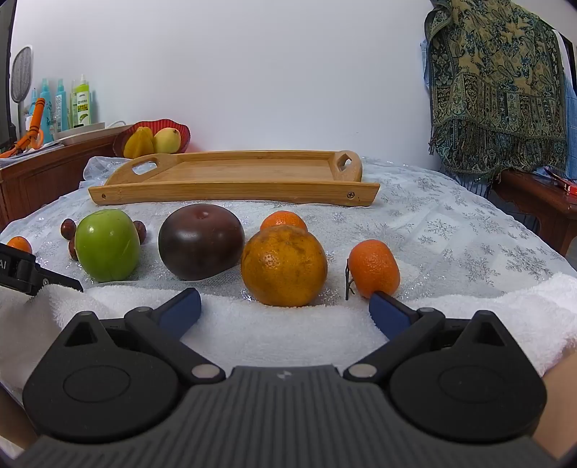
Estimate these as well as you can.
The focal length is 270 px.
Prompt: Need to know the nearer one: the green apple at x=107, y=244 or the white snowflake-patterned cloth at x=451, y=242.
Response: green apple

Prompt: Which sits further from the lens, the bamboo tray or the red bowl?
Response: red bowl

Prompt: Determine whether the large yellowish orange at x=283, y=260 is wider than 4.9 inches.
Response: No.

